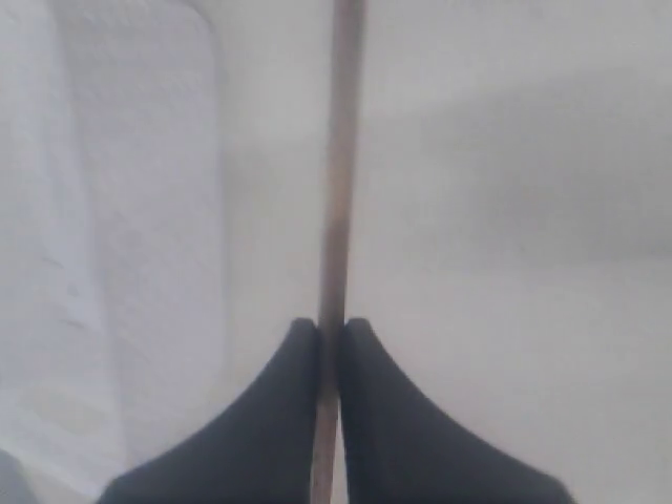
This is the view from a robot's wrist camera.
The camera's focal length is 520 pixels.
Query: At what distance from the camera does the surface at <293, 280> appear? No need to be exact.
Result: Approximately 11 inches
Query: distance camera the surface at <321, 174>
No need to be exact.
Result: Approximately 10 inches
Query: How far into the scene is the surface at <122, 76>, counting from the camera? No need to be exact.
Result: Approximately 11 inches
Query: Depth to the surface at <575, 268>, please. No need to be exact.
Result: Approximately 8 inches
Query: If I'm looking through this camera, how far away is the surface at <57, 124>? No need to be exact.
Result: Approximately 12 inches
